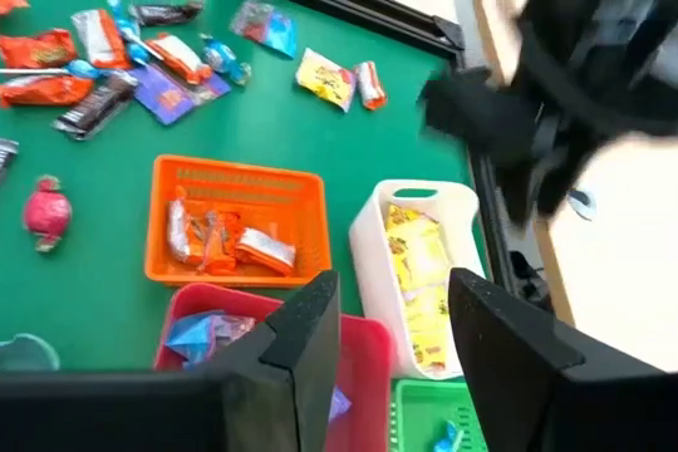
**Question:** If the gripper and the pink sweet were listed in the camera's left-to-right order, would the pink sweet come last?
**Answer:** no

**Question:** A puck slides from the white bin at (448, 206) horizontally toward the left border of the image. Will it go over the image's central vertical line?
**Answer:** yes

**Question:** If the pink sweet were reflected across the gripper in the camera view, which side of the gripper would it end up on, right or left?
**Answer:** right

